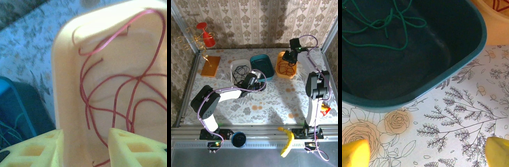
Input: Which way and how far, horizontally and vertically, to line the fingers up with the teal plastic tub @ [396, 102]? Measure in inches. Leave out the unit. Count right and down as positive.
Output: [-0.8, -0.8]
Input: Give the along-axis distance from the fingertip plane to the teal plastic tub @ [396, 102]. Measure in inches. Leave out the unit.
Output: 0.7
